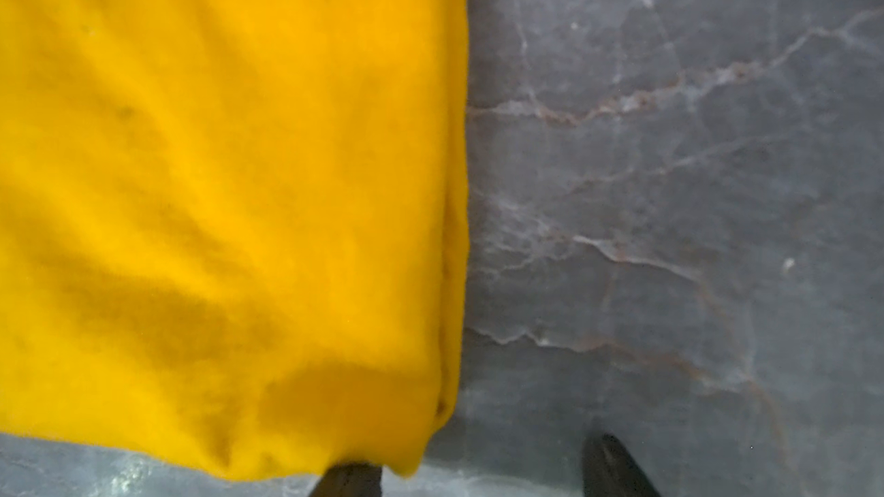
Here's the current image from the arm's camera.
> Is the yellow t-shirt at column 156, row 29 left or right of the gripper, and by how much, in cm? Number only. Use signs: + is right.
-5.5
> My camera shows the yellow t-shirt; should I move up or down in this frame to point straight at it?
up
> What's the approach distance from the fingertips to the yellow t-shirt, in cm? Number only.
1.8
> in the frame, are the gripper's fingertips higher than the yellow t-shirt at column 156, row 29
no
